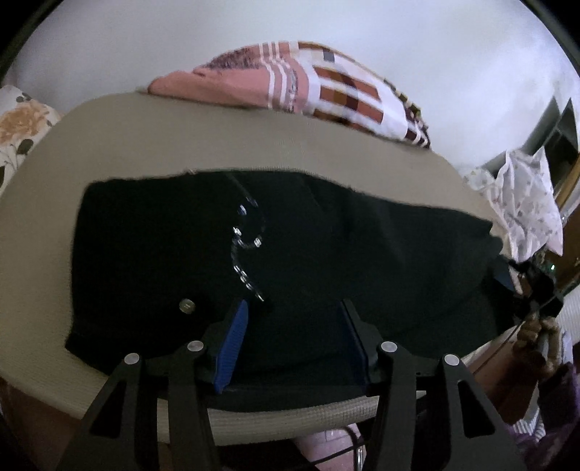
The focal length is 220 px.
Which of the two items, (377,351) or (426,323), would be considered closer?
(377,351)

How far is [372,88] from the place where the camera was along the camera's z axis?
1.340ft

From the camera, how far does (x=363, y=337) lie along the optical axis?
0.08m

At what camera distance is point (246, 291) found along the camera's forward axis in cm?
16.2

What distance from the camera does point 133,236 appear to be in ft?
0.48

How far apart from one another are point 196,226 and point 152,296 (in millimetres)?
66

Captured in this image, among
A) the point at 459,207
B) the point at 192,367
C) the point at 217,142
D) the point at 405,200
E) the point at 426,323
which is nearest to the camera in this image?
the point at 192,367

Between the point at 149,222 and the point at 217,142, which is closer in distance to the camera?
the point at 149,222

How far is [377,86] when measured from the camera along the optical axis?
1.391 feet

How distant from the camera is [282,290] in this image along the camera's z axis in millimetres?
171

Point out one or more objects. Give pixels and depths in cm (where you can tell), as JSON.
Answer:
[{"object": "floral cloth", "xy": [522, 203]}, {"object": "beige mat", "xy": [218, 138], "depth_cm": 29.8}, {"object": "silver button", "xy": [187, 305], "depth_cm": 14.3}]

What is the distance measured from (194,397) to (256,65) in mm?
527

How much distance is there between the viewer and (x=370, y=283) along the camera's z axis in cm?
19.5

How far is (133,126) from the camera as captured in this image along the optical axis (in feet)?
0.88

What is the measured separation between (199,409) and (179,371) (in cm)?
1.7

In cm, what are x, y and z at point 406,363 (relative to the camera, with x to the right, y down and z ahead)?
(4.2, 4.3, 6.4)

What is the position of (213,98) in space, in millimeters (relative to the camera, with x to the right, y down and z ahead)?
(-150, -285, 347)

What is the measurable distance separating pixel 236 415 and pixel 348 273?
152 millimetres
